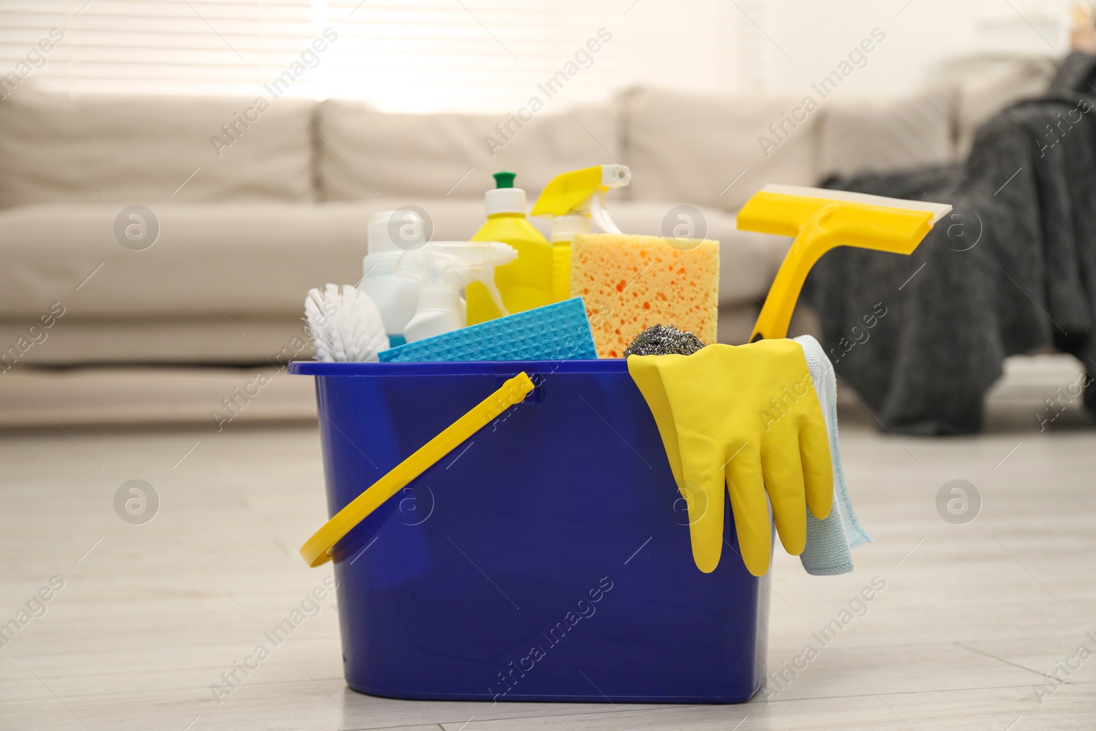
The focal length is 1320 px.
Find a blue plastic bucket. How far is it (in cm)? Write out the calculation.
Location: (527, 544)
Edge pixels: (290, 369), (764, 672)
Apparent span = √((764 - 290)² + (672 - 369)²) = 563 px
True span ≈ 38.0 cm
Depth = focal length · true span / apparent span = 1320 · 38.0 / 563 = 89.1 cm
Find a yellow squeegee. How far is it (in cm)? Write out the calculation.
Location: (825, 233)
Edge pixels: (768, 290), (948, 205)
Apparent span = √((948 - 768)² + (290 - 205)²) = 199 px
True span ≈ 14.7 cm
Depth = focal length · true span / apparent span = 1320 · 14.7 / 199 = 97.5 cm
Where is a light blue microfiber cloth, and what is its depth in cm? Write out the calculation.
Location: (842, 516)
Edge pixels: (809, 336), (836, 572)
Apparent span = √((836 - 809)² + (572 - 336)²) = 238 px
True span ≈ 16.5 cm
Depth = focal length · true span / apparent span = 1320 · 16.5 / 238 = 91.5 cm
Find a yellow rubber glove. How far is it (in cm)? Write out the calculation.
Location: (742, 443)
Edge pixels: (705, 349), (792, 555)
Apparent span = √((792 - 705)² + (555 - 349)²) = 224 px
True span ≈ 14.5 cm
Depth = focal length · true span / apparent span = 1320 · 14.5 / 224 = 85.4 cm
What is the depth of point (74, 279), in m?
2.484
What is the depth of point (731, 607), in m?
0.897
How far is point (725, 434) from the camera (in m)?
0.852
